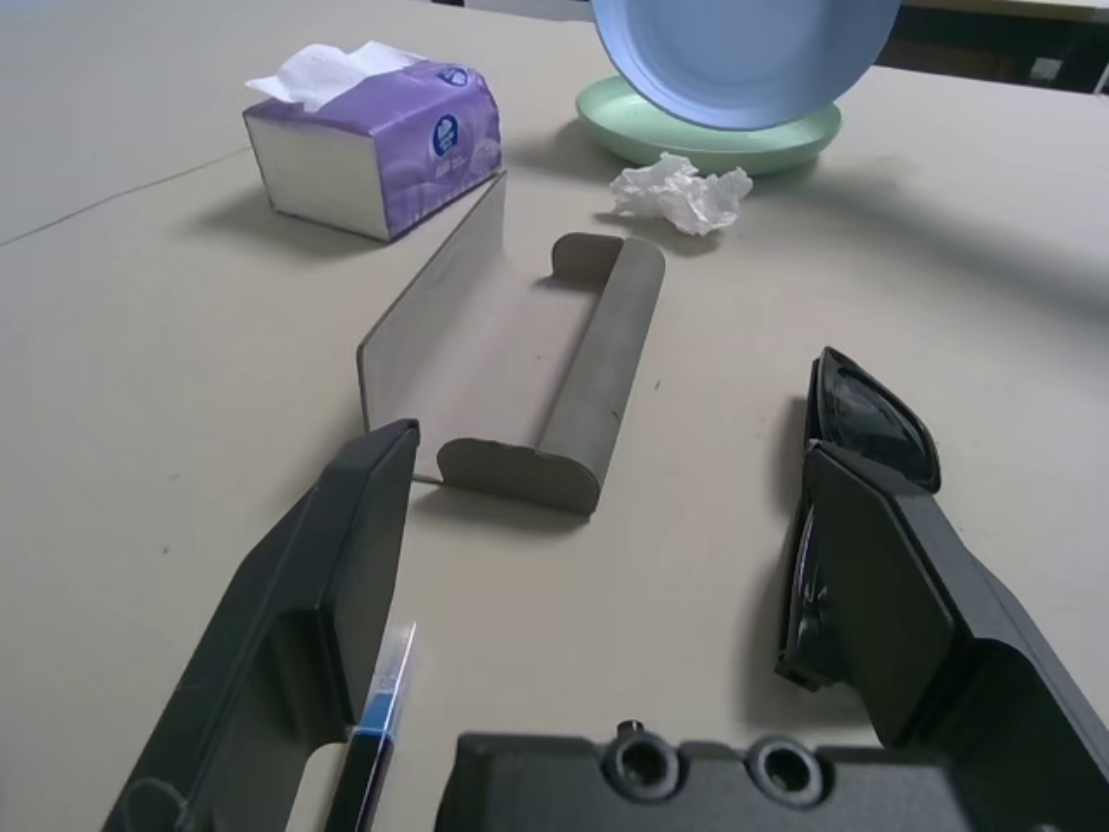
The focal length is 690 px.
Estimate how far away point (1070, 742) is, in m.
0.068
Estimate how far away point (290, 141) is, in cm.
37.6
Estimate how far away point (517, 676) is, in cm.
19.8
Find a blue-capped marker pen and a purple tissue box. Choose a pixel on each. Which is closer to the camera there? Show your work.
Blue-capped marker pen: at (375, 735), depth: about 17.7 cm
Purple tissue box: at (394, 148), depth: about 36.3 cm
Comparison: 17.7 < 36.3
Closer to the camera: blue-capped marker pen
